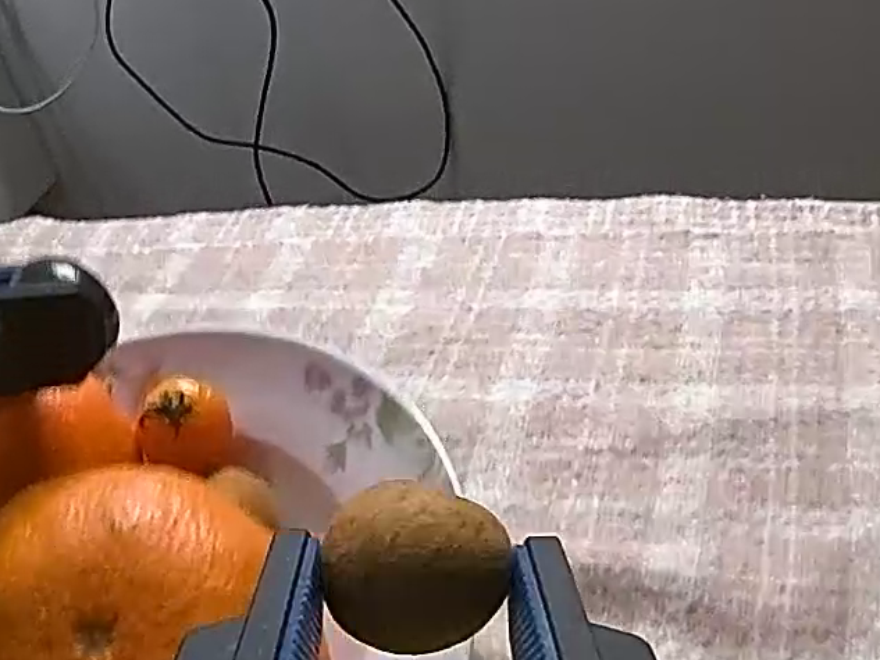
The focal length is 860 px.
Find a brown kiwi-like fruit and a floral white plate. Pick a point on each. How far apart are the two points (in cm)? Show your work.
Brown kiwi-like fruit: at (412, 559), depth ≈ 11.1 cm
Floral white plate: at (327, 427), depth ≈ 19.8 cm
Difference in the image plane ≈ 2.1 cm
Depth difference = 19.8 - 11.1 = 8.7 cm
Distance = √(difference in the image plane² + depth difference²) = √(2.1² + 8.7²) = 8.9 cm
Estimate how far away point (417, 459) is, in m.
0.176
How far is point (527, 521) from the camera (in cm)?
19.5
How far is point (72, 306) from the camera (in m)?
0.144
